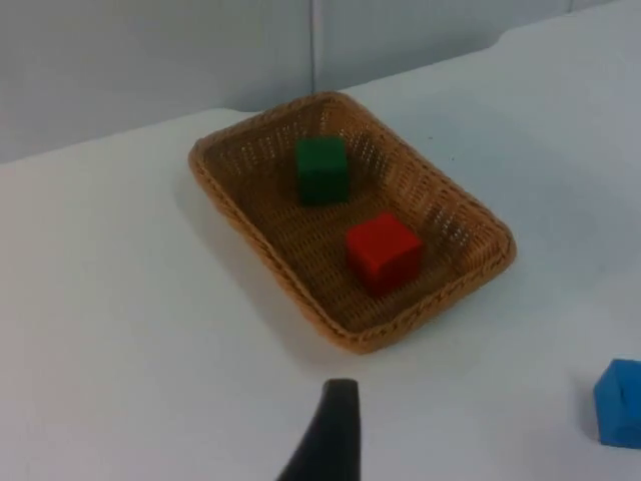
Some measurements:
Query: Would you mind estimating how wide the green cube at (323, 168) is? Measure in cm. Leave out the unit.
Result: 5
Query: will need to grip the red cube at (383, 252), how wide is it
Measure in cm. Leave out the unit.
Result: 6
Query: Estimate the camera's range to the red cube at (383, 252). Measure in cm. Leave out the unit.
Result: 53
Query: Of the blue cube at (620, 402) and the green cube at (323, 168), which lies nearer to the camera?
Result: blue cube
